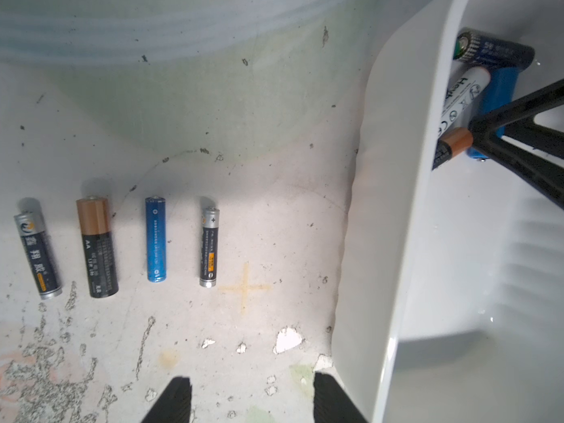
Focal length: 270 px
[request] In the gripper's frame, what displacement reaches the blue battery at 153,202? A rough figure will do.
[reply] left: 0.05 m; up: 0.03 m; forward: 0.07 m
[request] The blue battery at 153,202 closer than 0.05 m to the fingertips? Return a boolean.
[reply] false
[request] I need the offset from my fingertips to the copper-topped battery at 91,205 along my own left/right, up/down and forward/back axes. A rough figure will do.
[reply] left: 0.08 m; up: 0.03 m; forward: 0.06 m
